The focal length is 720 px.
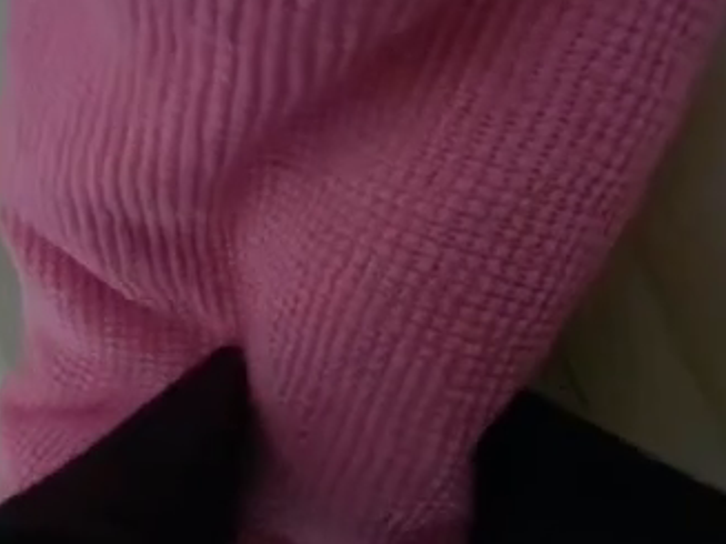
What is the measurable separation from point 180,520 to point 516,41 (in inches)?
2.29

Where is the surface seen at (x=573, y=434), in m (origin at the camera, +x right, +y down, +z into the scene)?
(0.022, 0.017, 0.078)

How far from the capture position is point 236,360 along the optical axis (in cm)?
9.5

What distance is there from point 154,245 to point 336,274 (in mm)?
26

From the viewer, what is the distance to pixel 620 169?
0.265ft

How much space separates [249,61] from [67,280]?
4.5 centimetres

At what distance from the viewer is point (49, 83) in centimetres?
9.5

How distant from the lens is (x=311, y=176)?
84 mm

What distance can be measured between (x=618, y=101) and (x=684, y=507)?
1.60 inches

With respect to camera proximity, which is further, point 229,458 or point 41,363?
point 41,363

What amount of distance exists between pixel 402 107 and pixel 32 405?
7.7 cm

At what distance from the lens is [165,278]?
0.095m

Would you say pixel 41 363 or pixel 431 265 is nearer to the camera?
pixel 431 265

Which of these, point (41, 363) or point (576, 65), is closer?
point (576, 65)

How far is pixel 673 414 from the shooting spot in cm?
9.2

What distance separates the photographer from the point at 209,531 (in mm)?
73

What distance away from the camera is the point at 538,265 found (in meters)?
0.082

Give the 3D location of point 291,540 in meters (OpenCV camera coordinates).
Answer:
(-0.010, 0.036, 0.095)

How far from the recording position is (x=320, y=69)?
0.079 meters

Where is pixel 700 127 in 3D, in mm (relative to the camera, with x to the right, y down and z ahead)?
(38, -16, 85)

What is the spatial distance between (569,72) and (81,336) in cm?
7.4
